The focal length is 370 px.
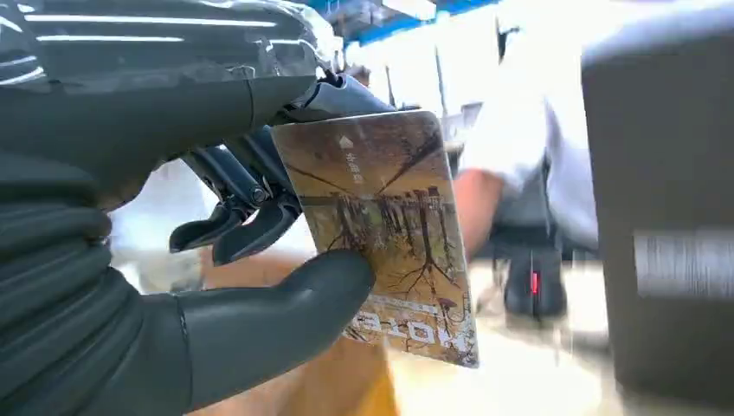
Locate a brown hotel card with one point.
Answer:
(385,225)

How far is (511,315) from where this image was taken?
34.7cm

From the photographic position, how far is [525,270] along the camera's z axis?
36.5 centimetres

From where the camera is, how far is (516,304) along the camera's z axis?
34.7 cm
